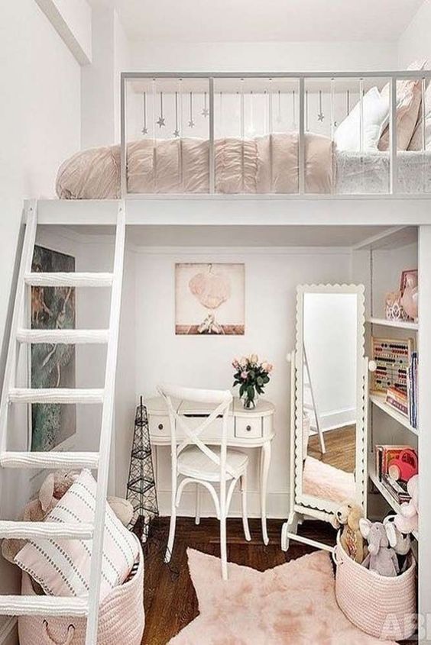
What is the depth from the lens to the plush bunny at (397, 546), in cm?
269.3
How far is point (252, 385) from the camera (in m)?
3.61
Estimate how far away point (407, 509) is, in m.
2.67
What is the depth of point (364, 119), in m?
3.00
